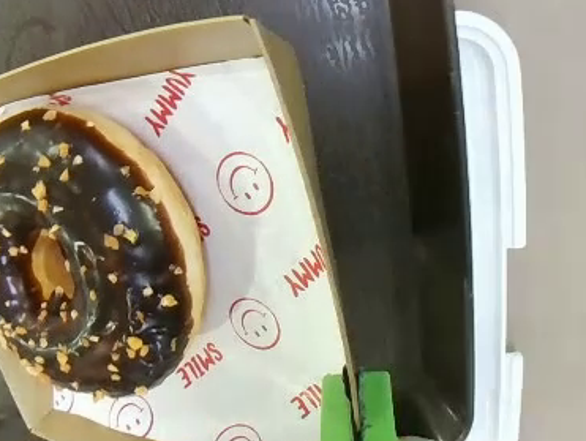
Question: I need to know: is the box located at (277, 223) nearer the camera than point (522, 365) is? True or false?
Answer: true

